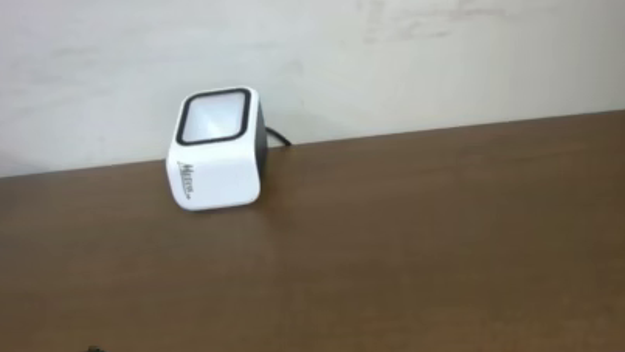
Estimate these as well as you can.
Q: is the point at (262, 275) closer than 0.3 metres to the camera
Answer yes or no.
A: No
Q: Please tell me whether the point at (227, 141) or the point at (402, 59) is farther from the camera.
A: point at (402, 59)
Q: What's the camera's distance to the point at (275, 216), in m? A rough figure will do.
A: 0.50
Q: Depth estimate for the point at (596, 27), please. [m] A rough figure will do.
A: 0.55
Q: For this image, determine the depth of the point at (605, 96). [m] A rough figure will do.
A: 0.58
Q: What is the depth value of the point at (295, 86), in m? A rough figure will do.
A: 0.62
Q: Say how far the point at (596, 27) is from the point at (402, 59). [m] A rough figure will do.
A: 0.22
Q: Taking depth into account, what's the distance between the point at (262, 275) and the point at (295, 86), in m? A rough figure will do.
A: 0.28
